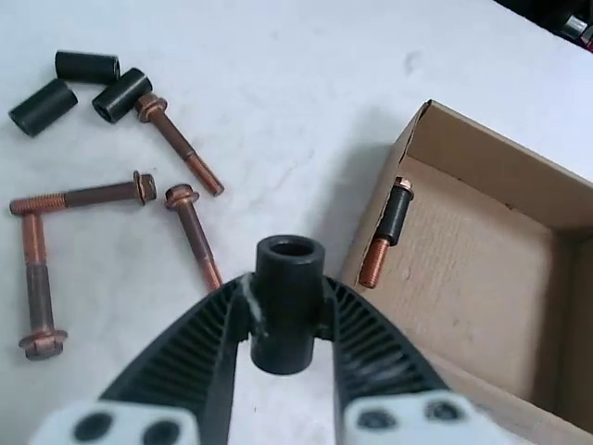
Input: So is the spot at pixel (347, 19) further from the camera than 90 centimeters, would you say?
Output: no
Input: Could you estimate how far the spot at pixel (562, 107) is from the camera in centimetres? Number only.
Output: 45.2
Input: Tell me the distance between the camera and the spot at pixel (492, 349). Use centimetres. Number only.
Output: 30.0
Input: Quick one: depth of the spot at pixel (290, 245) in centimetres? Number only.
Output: 13.0
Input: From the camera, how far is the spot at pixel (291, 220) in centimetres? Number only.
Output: 30.8
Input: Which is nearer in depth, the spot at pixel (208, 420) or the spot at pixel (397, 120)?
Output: spot at pixel (208, 420)
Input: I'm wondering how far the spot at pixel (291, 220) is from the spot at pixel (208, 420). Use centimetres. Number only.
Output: 22.9
